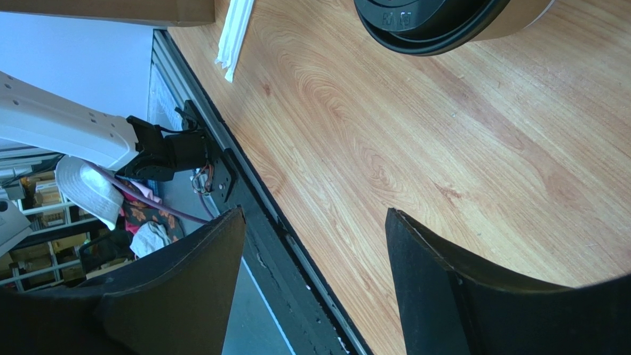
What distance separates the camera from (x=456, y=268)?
0.263ft

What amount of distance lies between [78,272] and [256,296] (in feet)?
14.455

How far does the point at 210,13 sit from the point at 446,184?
423mm

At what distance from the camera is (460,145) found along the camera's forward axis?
0.253 meters

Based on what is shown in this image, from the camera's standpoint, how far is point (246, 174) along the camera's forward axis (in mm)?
526

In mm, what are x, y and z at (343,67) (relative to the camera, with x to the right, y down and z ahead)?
(27, -105, 327)

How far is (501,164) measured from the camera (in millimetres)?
233

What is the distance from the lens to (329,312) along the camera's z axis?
0.428 meters

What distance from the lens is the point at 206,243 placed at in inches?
3.99

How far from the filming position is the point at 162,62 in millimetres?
712

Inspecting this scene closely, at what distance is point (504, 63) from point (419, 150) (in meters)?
0.088

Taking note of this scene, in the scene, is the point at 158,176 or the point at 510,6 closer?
the point at 510,6

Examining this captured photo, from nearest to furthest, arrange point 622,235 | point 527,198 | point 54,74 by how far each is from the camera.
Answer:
point 622,235 → point 527,198 → point 54,74

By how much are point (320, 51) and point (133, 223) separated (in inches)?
31.09

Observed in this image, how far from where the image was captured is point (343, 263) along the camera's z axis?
1.261ft

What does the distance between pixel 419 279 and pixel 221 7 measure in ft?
1.640

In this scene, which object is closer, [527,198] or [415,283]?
[415,283]

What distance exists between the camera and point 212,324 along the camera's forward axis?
0.346 feet

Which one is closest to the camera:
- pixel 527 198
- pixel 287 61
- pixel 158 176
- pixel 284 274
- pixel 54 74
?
pixel 527 198

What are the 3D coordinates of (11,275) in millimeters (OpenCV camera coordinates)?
(-3345, 1077, 3752)

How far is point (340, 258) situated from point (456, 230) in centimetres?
15.3

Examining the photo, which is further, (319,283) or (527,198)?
(319,283)

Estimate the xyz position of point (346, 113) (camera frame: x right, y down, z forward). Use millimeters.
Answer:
(30, -63, 335)
